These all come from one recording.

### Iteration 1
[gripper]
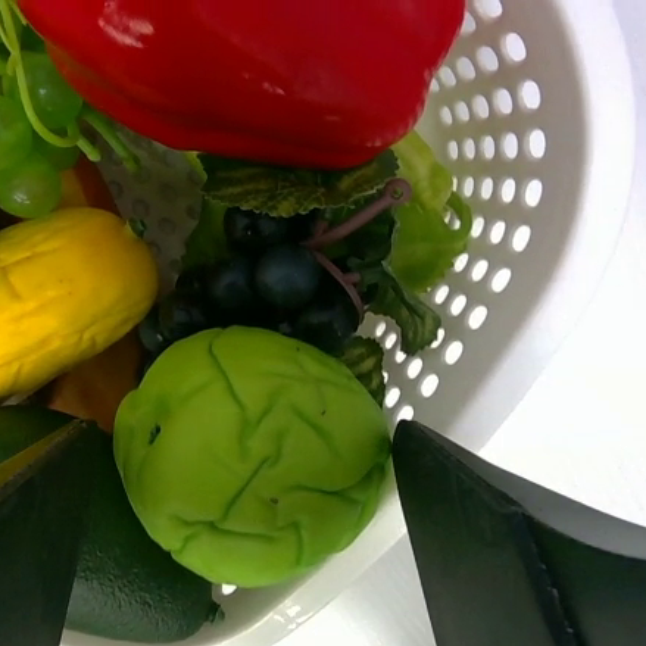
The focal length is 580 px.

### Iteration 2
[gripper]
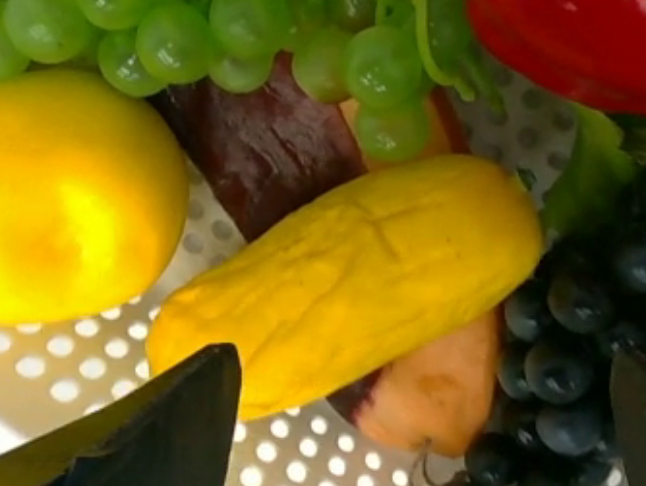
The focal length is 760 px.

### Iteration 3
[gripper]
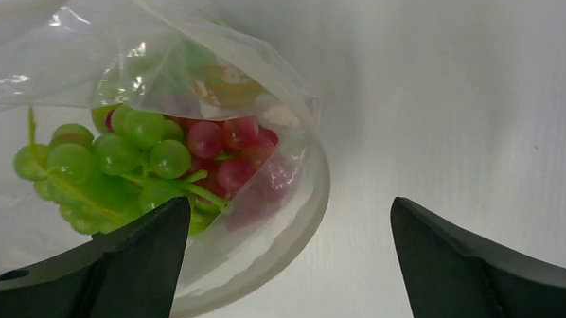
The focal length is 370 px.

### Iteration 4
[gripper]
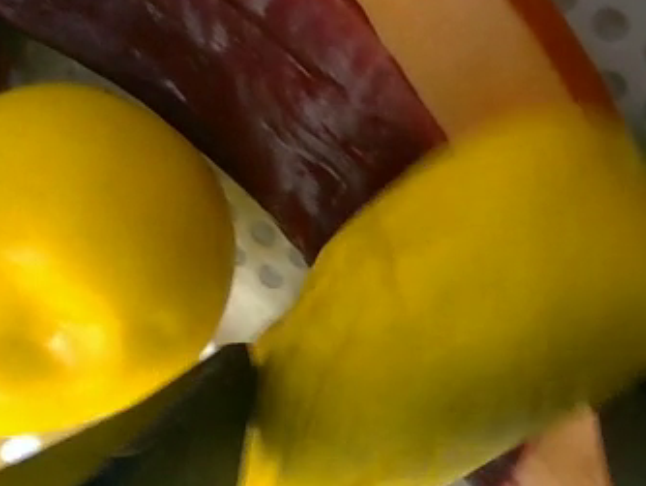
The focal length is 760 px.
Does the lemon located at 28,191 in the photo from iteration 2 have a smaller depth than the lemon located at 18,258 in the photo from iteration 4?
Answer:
no
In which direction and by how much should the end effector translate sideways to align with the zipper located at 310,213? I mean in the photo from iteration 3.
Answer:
right by 15 mm
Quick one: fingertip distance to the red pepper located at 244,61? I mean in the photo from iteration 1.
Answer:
86 mm
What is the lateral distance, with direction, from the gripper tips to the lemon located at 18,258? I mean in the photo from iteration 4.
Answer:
left by 69 mm
